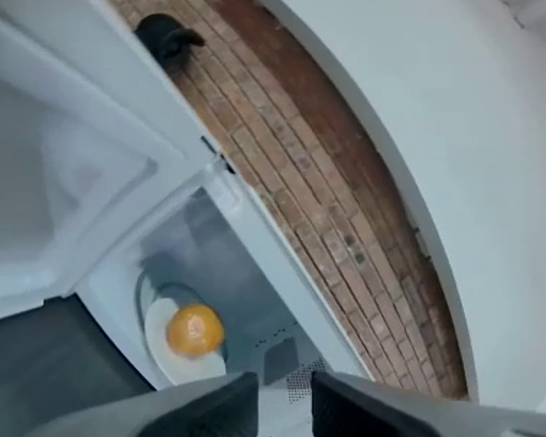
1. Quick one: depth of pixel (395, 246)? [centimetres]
around 70.2 cm
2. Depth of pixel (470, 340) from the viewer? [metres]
around 0.563 m
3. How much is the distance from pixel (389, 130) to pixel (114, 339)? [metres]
around 0.750 m
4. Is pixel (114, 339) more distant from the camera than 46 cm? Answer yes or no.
no
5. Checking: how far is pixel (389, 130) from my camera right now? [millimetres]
around 579 mm
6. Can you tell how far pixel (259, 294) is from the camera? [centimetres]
around 45.2 cm
